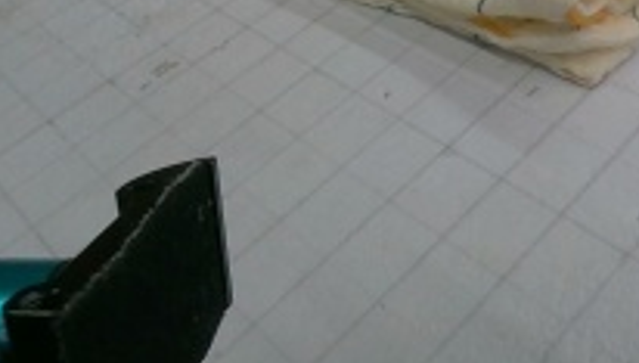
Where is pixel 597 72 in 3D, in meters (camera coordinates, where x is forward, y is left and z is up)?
(0.184, -0.080, 0.031)

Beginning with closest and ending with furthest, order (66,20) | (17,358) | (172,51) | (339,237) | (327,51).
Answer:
1. (17,358)
2. (339,237)
3. (327,51)
4. (172,51)
5. (66,20)

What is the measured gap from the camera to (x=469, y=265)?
0.16 meters

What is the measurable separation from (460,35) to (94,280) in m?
0.17

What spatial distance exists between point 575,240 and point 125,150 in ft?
0.45

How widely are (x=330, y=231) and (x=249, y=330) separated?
32 mm

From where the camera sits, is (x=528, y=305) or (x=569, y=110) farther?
(x=569, y=110)

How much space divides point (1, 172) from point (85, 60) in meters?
0.05

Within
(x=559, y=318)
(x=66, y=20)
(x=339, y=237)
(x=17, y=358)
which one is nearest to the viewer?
(x=17, y=358)

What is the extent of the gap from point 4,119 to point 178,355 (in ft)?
0.61

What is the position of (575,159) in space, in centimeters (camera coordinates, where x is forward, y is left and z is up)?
(17.2, -6.8, 0.6)

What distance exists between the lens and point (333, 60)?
0.731 ft

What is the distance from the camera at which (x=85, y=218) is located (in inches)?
8.08

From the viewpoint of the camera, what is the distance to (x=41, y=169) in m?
0.22

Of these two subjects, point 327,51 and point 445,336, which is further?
point 327,51

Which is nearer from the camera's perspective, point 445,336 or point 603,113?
point 445,336

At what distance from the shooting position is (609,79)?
0.19 m

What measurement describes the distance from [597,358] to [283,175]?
3.88 inches

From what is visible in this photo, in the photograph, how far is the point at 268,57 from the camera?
0.23 metres

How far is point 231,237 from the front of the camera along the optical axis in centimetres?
18.6

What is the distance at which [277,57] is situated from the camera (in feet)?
0.76

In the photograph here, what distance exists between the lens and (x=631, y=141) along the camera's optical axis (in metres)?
0.17

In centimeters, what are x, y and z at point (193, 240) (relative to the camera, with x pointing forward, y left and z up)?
(9.7, 1.7, -0.8)
